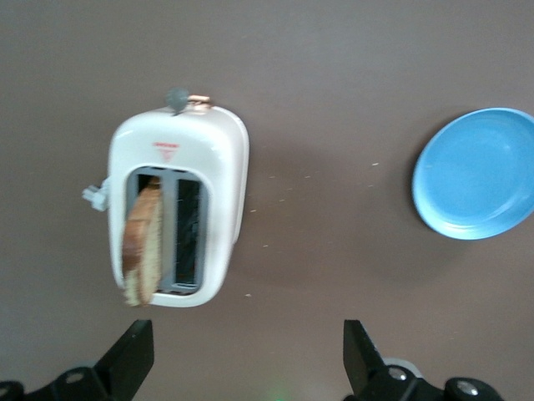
Using the camera on the wrist, should the hand be nudged up or down to point right at the slice?
A. up
B. down
Answer: A. up
What direction, left or right, puts the gripper in line with the slice?
A. left
B. right
Answer: A. left
how far in front of the tool tip is the slice, along the approach
A. 668 millimetres
B. 378 millimetres
C. 121 millimetres
D. 213 millimetres
Answer: C. 121 millimetres
